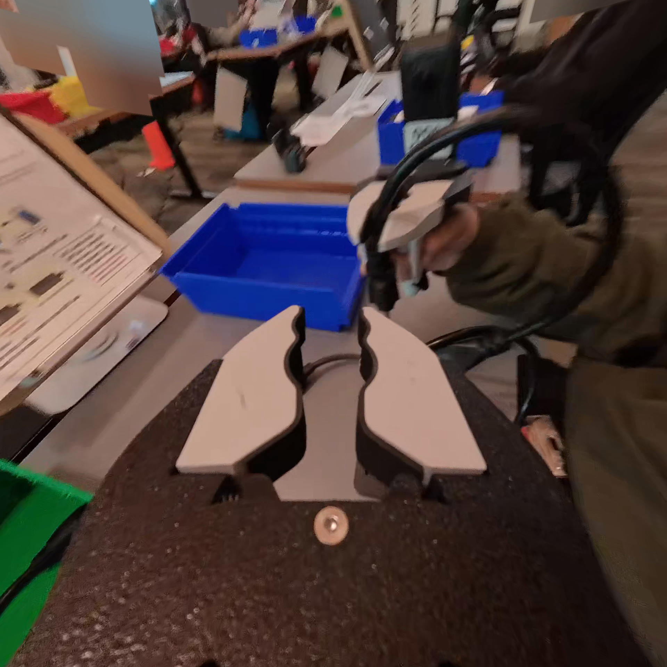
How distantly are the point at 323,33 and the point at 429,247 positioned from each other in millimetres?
4176

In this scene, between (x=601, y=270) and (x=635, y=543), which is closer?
(x=601, y=270)

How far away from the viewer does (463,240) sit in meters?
0.274

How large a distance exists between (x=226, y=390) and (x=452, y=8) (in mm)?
4395

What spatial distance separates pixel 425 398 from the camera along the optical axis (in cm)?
7.9

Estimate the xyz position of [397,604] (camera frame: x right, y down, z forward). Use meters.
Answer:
(0.009, 0.039, 0.041)

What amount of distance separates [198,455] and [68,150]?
536 mm

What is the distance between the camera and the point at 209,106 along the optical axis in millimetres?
4381

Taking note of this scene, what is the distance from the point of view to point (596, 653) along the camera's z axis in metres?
0.037

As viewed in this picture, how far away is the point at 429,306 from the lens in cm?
45.7

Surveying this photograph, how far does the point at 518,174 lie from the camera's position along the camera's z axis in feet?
2.149

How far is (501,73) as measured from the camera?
89.4 cm

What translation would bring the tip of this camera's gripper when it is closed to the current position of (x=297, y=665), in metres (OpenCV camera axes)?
(-0.004, 0.053, -0.107)

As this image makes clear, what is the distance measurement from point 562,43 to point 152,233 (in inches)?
44.16

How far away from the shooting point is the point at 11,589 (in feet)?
0.908

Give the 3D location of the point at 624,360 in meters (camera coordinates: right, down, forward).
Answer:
(0.360, 0.034, 0.345)

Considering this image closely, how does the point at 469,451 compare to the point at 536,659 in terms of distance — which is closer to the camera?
the point at 536,659

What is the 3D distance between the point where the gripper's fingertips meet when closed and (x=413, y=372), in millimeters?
65

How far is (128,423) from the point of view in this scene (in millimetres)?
387

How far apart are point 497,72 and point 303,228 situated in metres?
0.925

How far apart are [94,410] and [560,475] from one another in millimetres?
607

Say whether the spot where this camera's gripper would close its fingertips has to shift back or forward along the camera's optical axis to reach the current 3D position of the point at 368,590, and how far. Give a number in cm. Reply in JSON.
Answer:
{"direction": "back", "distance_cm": 10.1}

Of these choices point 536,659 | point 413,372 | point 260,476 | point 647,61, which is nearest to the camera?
point 536,659

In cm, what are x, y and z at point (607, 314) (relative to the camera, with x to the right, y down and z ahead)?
(30.6, -2.1, 31.3)

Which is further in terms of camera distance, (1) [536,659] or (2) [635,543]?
(2) [635,543]

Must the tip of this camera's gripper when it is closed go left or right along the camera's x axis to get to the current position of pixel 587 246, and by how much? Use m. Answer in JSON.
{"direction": "right", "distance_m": 0.266}

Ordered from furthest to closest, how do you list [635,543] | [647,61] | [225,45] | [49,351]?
[225,45], [647,61], [49,351], [635,543]
